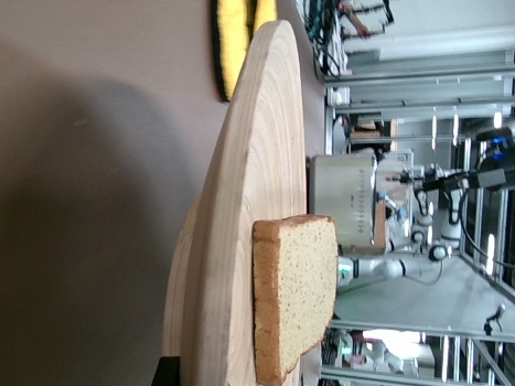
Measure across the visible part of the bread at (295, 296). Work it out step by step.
Actual span ≈ 10.2 cm
Edge pixels: (294, 216), (297, 362)
Apparent span = √((297 - 294)² + (362 - 216)²) = 146 px
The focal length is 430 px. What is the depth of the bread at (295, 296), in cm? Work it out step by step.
Distance from the camera = focal length · actual span / apparent span = 430 · 10.2 / 146 = 30.0 cm
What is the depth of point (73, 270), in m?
0.214
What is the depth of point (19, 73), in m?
0.177
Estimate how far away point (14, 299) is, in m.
0.178
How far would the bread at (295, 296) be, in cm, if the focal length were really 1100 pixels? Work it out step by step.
Distance from the camera = focal length · actual span / apparent span = 1100 · 10.2 / 146 = 76.8 cm
